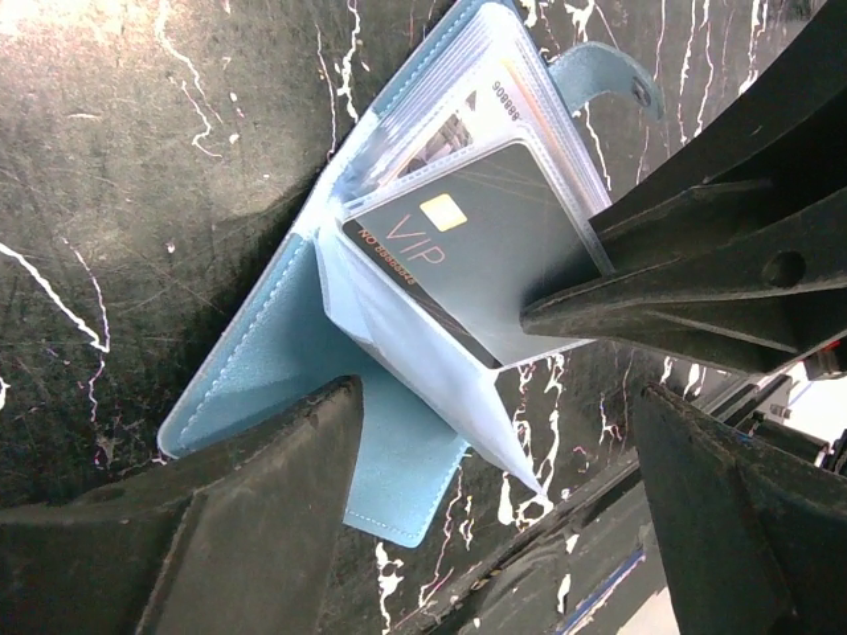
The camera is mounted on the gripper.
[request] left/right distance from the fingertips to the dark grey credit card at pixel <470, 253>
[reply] left by 0.3 inches
